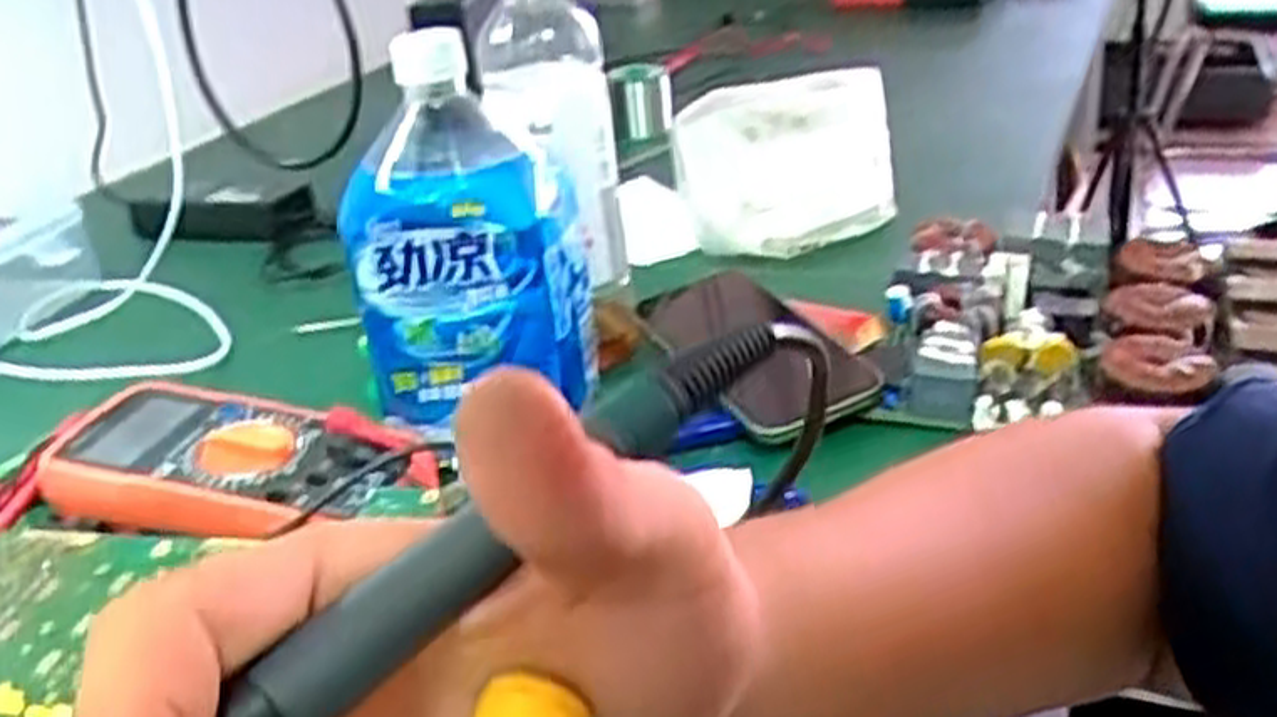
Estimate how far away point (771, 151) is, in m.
0.728
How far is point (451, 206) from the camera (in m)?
0.505
